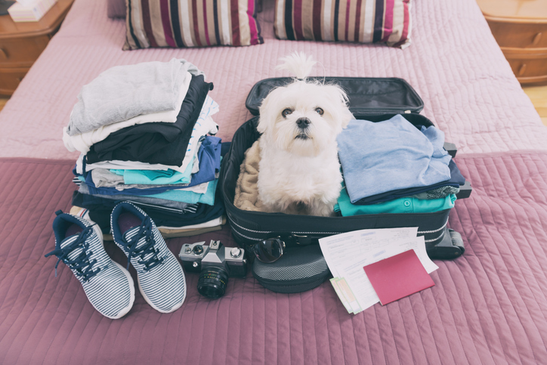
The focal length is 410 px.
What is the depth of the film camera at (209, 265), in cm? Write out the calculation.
Edge pixels: (179, 258), (246, 258)
Physical span across the line of sight ≈ 14.1 cm
Apparent span = 246 − 179 = 67 px
Distance from the camera = focal length × physical span ÷ apparent span = 410 × 14.1 ÷ 67 = 86.3 cm
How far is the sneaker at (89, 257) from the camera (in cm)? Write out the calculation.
Edge pixels: (55, 212), (124, 315)
Physical span across the line of sight ≈ 26.4 cm
Apparent span = √((124 − 55)² + (315 − 212)²) = 124 px
Distance from the camera = focal length × physical span ÷ apparent span = 410 × 26.4 ÷ 124 = 87.3 cm
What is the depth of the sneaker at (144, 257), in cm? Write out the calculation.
Edge pixels: (122, 201), (177, 309)
Physical span across the line of sight ≈ 26.0 cm
Apparent span = √((177 − 122)² + (309 − 201)²) = 121 px
Distance from the camera = focal length × physical span ÷ apparent span = 410 × 26.0 ÷ 121 = 88.1 cm
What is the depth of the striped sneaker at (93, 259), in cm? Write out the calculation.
Edge pixels: (55, 212), (124, 315)
Physical span across the line of sight ≈ 26.4 cm
Apparent span = √((124 − 55)² + (315 − 212)²) = 124 px
Distance from the camera = focal length × physical span ÷ apparent span = 410 × 26.4 ÷ 124 = 87.3 cm
